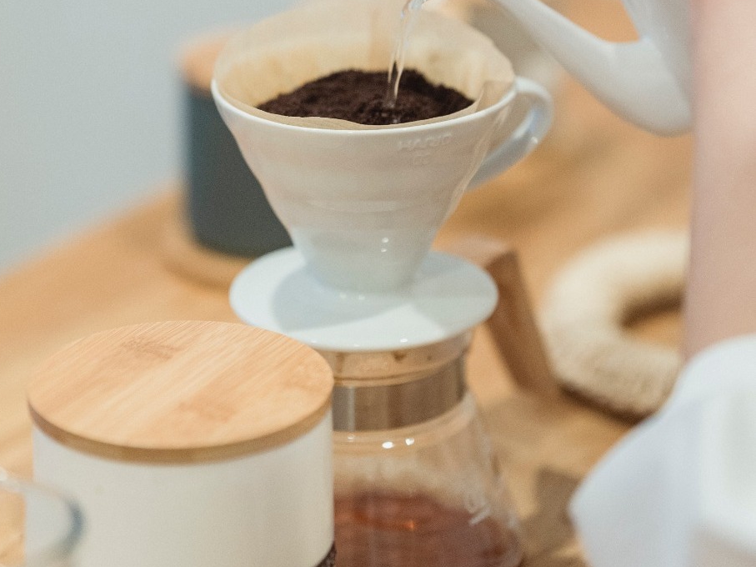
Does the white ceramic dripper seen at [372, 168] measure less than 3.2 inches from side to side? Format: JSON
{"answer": false}
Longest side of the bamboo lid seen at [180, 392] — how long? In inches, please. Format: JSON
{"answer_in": 4}
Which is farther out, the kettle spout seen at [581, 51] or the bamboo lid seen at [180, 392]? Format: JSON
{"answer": "kettle spout"}
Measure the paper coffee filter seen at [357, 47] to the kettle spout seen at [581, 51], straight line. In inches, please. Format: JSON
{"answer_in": 4}
